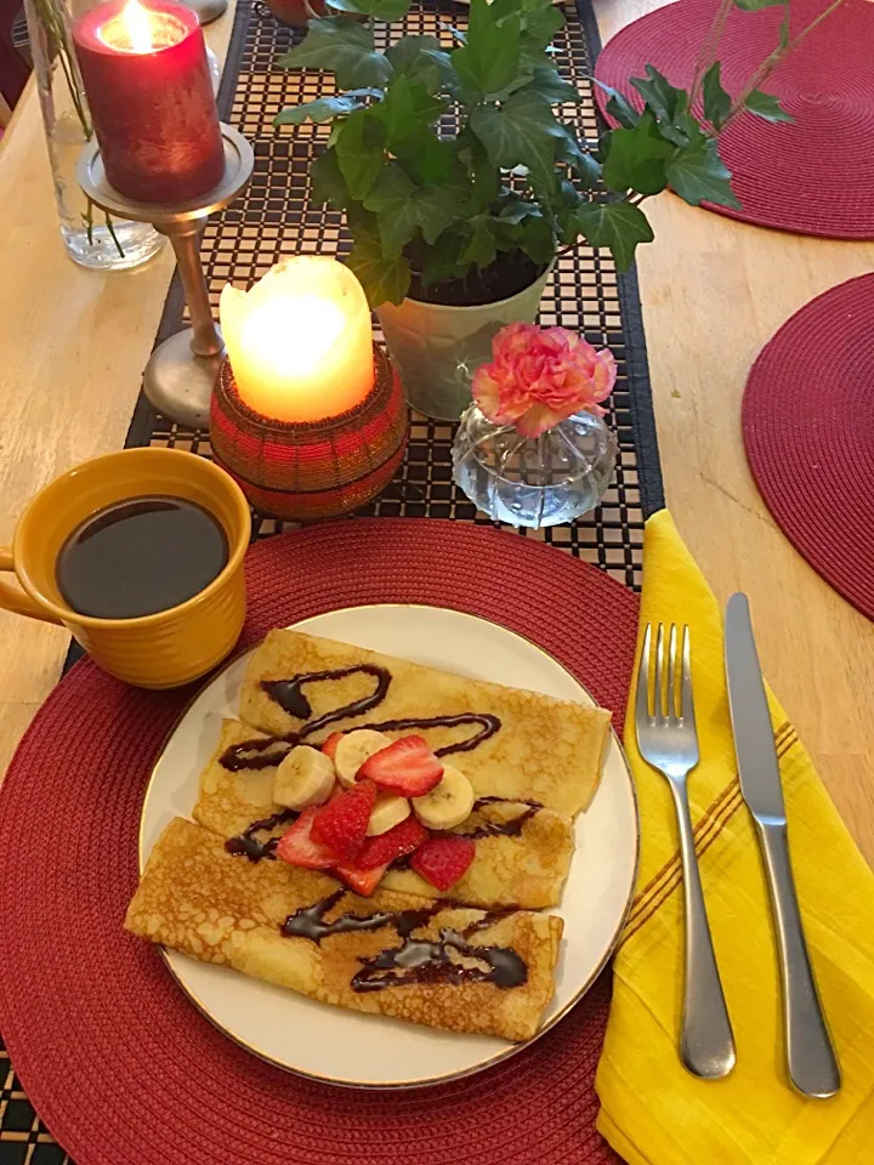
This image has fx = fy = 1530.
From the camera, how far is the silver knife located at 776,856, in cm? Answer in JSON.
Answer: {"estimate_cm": 69.8}
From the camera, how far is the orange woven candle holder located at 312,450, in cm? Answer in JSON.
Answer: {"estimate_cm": 80.4}
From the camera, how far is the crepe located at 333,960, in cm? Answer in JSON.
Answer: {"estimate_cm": 67.1}
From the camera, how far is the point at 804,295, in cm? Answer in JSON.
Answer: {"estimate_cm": 97.5}
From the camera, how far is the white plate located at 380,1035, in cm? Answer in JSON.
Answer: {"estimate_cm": 65.7}
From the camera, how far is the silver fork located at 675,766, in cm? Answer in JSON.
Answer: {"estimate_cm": 73.1}
